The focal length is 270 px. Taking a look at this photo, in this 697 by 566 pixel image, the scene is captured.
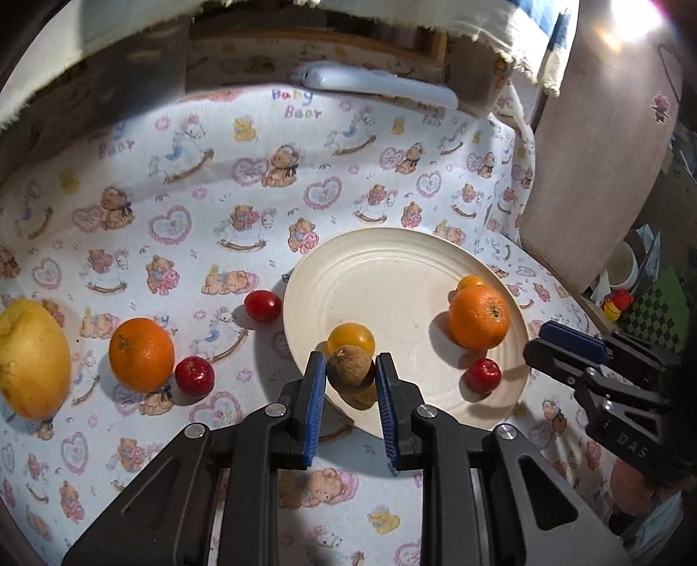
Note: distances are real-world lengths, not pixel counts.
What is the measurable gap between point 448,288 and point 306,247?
0.138m

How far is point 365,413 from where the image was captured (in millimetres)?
146

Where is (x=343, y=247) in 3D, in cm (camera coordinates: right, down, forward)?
(-0.3, -3.7, 22.8)

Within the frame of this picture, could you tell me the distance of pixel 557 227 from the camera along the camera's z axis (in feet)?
1.007

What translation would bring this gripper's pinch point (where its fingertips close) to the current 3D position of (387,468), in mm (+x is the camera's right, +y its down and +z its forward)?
(25, 73, 4)

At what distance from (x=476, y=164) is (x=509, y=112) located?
5.02 inches

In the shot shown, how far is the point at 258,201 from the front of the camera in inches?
7.76

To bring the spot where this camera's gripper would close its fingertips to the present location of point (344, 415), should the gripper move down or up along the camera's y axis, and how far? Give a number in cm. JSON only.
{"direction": "down", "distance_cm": 3.0}

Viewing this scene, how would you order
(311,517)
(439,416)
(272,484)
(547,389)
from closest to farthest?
(272,484) < (439,416) < (311,517) < (547,389)

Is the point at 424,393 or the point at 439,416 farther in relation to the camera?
the point at 424,393

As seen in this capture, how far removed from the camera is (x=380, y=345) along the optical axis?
0.611 feet

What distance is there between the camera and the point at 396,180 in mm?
256

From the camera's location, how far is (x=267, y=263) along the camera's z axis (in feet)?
0.747

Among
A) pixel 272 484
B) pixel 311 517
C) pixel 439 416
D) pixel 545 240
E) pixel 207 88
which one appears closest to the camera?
pixel 272 484

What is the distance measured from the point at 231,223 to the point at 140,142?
0.102 meters

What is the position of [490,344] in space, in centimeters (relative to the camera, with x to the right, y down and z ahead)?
(10.4, 3.9, 17.1)

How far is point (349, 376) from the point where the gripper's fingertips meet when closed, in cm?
1.7

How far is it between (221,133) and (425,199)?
23.0 cm

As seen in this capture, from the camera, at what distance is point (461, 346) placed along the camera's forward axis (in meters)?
0.195

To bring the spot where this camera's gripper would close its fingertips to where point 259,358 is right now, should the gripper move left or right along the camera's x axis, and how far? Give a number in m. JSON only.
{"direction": "left", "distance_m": 0.060}

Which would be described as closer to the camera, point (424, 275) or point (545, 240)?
point (424, 275)

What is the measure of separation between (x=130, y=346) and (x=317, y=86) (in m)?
0.213

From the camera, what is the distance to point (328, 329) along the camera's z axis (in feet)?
0.621

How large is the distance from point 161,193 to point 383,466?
0.232 m

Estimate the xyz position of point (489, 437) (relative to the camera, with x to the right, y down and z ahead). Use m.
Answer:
(0.044, 0.046, 0.065)

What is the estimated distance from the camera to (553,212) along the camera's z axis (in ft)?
0.998
